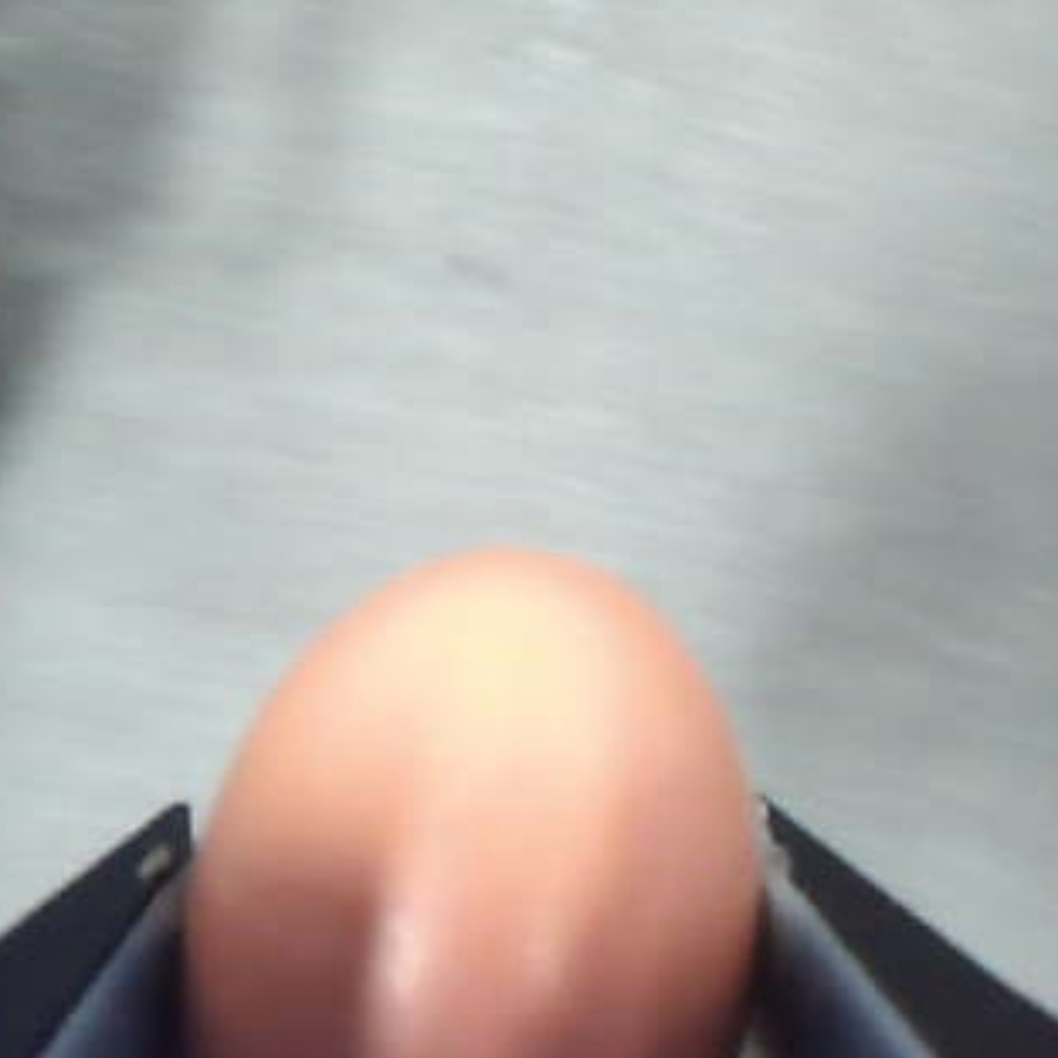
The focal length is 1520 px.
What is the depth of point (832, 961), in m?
0.102
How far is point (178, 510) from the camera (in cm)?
29.9
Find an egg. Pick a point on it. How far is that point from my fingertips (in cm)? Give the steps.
Where the fingertips would meet: at (466, 842), depth ≈ 13.4 cm
Egg: at (476, 900), depth ≈ 9.6 cm
Ahead = object depth - fingertip depth = 9.6 - 13.4 = -3.8 cm
Right of the fingertips ≈ 0.1 cm
Down from the fingertips ≈ -0.4 cm
Distance = √(ahead² + right² + down²) = √((-3.8)² + 0.1² + (-0.4)²) = 3.8 cm
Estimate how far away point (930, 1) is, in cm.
30.2
